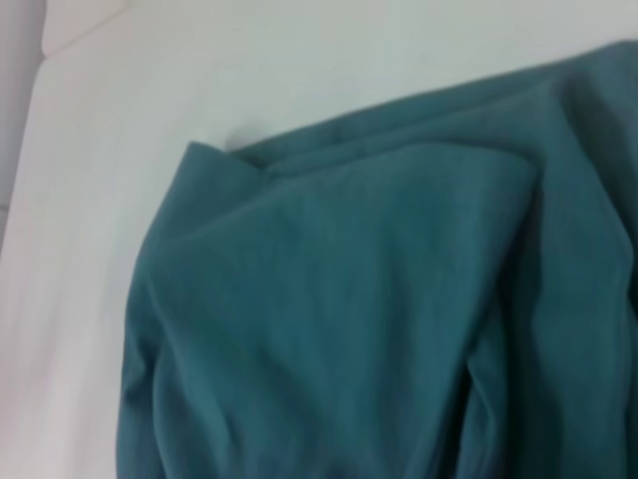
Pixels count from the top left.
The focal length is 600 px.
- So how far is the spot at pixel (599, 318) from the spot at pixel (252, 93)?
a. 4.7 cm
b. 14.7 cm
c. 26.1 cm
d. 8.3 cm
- c. 26.1 cm
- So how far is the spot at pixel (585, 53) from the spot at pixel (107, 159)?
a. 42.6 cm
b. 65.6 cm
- a. 42.6 cm
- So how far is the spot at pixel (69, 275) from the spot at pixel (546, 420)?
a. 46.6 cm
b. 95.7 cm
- a. 46.6 cm
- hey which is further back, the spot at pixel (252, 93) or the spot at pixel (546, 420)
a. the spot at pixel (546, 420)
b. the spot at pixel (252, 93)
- b. the spot at pixel (252, 93)
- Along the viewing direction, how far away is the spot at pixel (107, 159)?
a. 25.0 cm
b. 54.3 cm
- b. 54.3 cm
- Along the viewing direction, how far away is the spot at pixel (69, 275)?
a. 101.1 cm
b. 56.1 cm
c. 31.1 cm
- b. 56.1 cm
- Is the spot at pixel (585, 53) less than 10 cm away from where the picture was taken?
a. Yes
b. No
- b. No
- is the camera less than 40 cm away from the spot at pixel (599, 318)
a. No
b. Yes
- b. Yes
